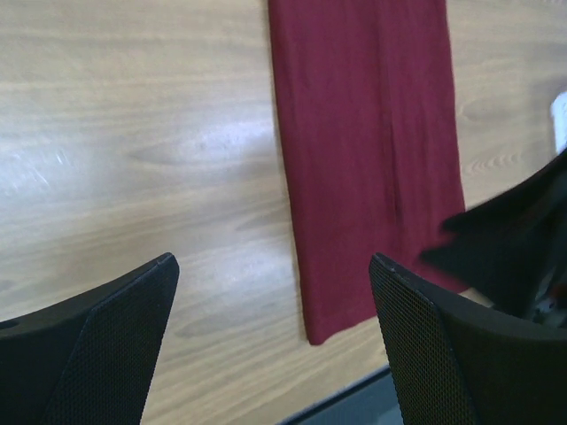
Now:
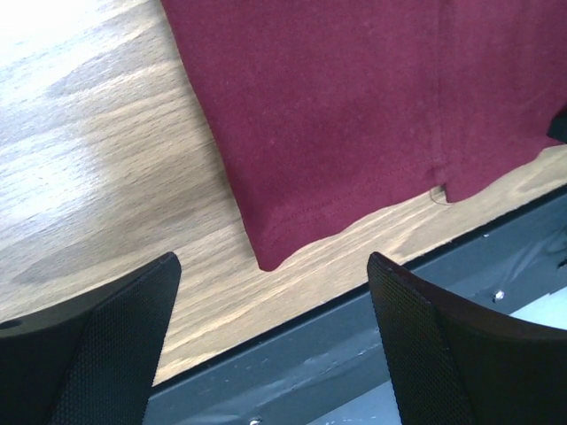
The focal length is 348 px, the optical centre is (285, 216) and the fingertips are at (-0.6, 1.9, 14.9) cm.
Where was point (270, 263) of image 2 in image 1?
[319, 338]
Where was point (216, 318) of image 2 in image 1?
[273, 390]
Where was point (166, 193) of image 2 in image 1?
[267, 289]
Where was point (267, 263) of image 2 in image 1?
[317, 337]
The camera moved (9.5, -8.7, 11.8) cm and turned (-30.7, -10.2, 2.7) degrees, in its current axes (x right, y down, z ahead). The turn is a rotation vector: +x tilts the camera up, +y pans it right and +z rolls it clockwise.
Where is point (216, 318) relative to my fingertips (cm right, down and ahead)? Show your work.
In image 1: (273, 390)
Lens distortion: small
Without the rotation = (273, 390) rotated by (30.7, 10.2, -2.7) degrees = (338, 190)
Parallax in y = 190 − 318 = -128 px
Pixels from centre = 190 − 216 = -26 px
Depth = (focal length × move down − pixels from centre × move ahead) ÷ parallax = (348 × (-8.7) − (-26) × 11.8) ÷ (-128) = (-3027.6 − (-306.8)) ÷ (-128) = -2720.8 ÷ (-128) = 21.3 cm
Right of the camera = (x − centre x) × depth ÷ focal length = (216 − 285) × 21.3 ÷ 348 = -4.2 cm
Down from the camera = (y − centre y) × depth ÷ focal length = (318 − 216) × 21.3 ÷ 348 = 6.2 cm
Offset = (right, down, depth) − fingertips = (-4.2, 6.2, 21.3) − (-0.6, 1.9, 14.9) = (-3.6, 4.3, 6.4) cm
Between the fingers? no
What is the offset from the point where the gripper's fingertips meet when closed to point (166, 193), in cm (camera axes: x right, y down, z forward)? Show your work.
In image 1: (267, 289)
Lens distortion: small
Without the rotation = (267, 289) rotated by (30.7, 10.2, -2.7) degrees = (330, 96)
Parallax in x = 330 − 166 = 164 px
Pixels from centre = 330 − 285 = 45 px
Depth = (focal length × move right − pixels from centre × move ahead) ÷ parallax = (348 × 9.5 − 45 × 11.8) ÷ 164 = (3306 − 531) ÷ 164 = 2775 ÷ 164 = 16.9 cm
Right of the camera = (x − centre x) × depth ÷ focal length = (166 − 285) × 16.9 ÷ 348 = -5.8 cm
Down from the camera = (y − centre y) × depth ÷ focal length = (193 − 216) × 16.9 ÷ 348 = -1.1 cm
Offset = (right, down, depth) − fingertips = (-5.8, -1.1, 16.9) − (-0.6, 1.9, 14.9) = (-5.2, -3.0, 2.0) cm
Between the fingers? no
